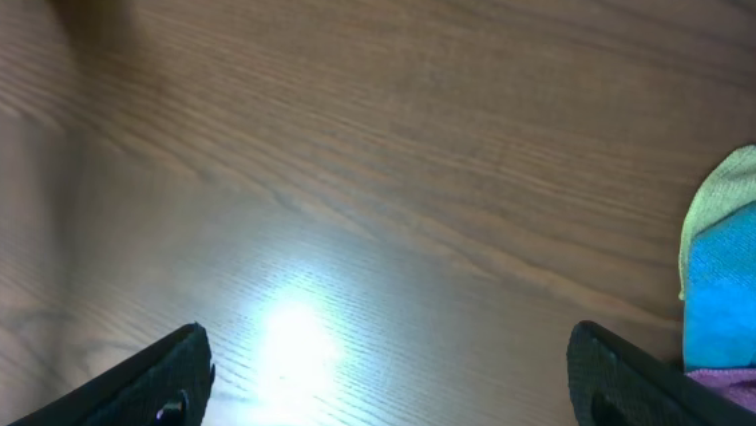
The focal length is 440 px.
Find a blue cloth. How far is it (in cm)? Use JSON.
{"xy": [751, 275], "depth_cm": 26.8}
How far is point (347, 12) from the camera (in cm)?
36.9
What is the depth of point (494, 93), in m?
0.345
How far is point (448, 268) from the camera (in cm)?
35.8
